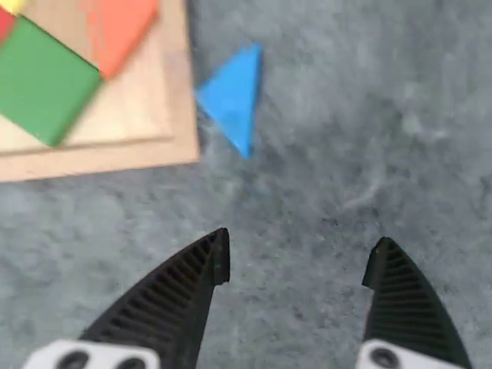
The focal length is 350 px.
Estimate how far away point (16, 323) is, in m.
0.155
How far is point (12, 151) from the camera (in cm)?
14.4
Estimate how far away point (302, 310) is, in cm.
16.4
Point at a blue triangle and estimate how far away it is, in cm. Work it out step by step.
Location: (234, 98)
Endpoints: (196, 92), (257, 101)
Apparent size = sqrt((257 - 196)^2 + (101 - 92)^2) = 62 px
Actual size ≈ 2.5 cm
Depth = focal length * actual size / apparent size = 350 * 2.5 / 62 = 14.1 cm
